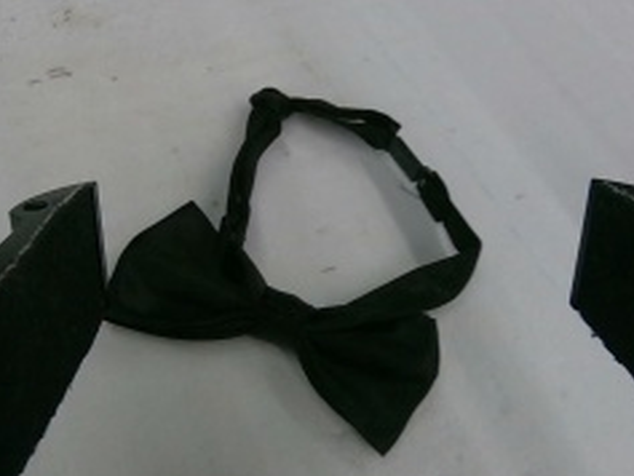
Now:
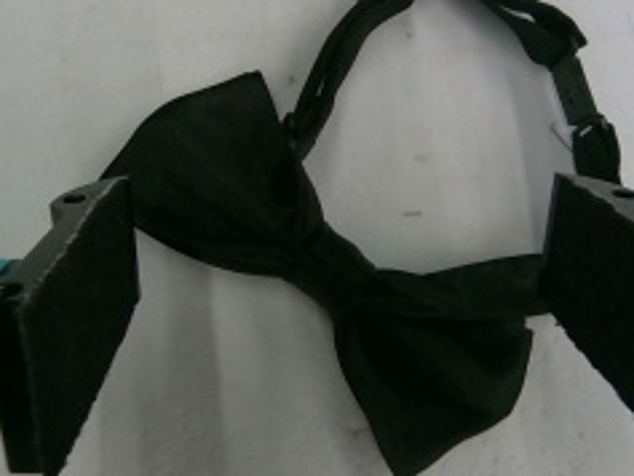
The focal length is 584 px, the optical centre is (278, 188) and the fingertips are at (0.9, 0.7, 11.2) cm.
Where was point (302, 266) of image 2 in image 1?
[262, 317]
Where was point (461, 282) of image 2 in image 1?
[376, 299]
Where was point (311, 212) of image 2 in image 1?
[258, 280]
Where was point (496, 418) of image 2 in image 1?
[430, 379]
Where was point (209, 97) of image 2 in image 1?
[161, 226]
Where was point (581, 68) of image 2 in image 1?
[403, 142]
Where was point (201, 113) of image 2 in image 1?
[159, 238]
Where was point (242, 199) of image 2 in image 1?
[205, 286]
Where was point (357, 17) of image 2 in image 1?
[247, 149]
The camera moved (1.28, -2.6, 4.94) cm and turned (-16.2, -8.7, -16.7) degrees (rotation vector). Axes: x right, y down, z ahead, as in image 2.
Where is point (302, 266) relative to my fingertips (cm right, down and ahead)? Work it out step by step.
In image 1: (262, 317)
Lens distortion: small
Corrected for the turn = (262, 317) rotated by (16.2, 8.7, 16.7) degrees = (338, 155)
Shift in y = 155 - 266 = -111 px
Pixels from centre = 155 - 188 = -33 px
Depth = (focal length * move down - pixels from centre * move ahead) / shift = (584 * (-2.6) - (-33) * 4.94) / (-111) = (-1518.4 - (-163.02)) / (-111) = -1355.38 / (-111) = 12.2 cm
Right of the camera = (x - centre x) * depth / focal length = (302 - 278) * 12.2 / 584 = 0.5 cm
Down from the camera = (y - centre y) * depth / focal length = (266 - 188) * 12.2 / 584 = 1.6 cm
From the fingertips = (right, down, depth) - fingertips = (0.5, 1.6, 12.2) - (0.9, 0.7, 11.2) = (-0.4, 0.9, 1.0) cm
Would the fingertips close on that exact spot? maybe
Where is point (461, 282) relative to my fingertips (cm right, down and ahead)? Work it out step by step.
In image 1: (376, 299)
Lens distortion: small
Corrected for the turn = (376, 299) rotated by (16.2, 8.7, 16.7) degrees = (454, 172)
Shift in y = 172 - 282 = -110 px
Pixels from centre = 172 - 188 = -16 px
Depth = (focal length * move down - pixels from centre * move ahead) / shift = (584 * (-2.6) - (-16) * 4.94) / (-110) = (-1518.4 - (-79.04)) / (-110) = -1439.36 / (-110) = 13.1 cm
Right of the camera = (x - centre x) * depth / focal length = (461 - 278) * 13.1 / 584 = 4.1 cm
Down from the camera = (y - centre y) * depth / focal length = (282 - 188) * 13.1 / 584 = 2.1 cm
From the fingertips = (right, down, depth) - fingertips = (4.1, 2.1, 13.1) - (0.9, 0.7, 11.2) = (3.2, 1.4, 1.9) cm
Would the fingertips close on that exact spot? no
